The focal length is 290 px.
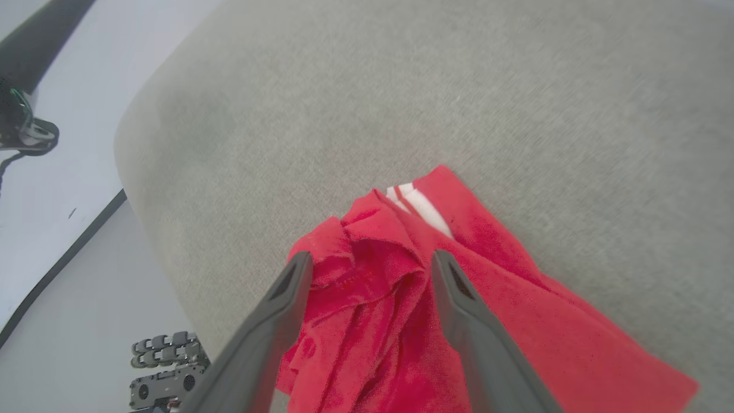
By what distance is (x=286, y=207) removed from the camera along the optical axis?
254 mm

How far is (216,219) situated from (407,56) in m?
0.239

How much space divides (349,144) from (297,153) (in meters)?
0.050

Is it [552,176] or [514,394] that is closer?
[514,394]

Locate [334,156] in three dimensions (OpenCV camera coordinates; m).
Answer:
(-0.028, -0.043, 0.252)

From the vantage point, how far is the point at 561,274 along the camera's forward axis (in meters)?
0.171

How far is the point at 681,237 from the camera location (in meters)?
0.160

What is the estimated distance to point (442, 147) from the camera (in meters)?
0.223

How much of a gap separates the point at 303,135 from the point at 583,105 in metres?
0.221

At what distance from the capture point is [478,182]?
205mm

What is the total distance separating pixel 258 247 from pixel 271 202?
0.041 metres

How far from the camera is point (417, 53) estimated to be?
264 mm

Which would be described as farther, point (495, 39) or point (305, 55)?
point (305, 55)

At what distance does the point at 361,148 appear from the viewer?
24.5cm

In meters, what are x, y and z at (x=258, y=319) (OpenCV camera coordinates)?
(-0.028, 0.029, 0.075)

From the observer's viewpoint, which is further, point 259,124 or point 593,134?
point 259,124

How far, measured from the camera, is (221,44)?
383 millimetres

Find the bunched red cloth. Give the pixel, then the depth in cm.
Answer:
(365, 279), 13.5 cm
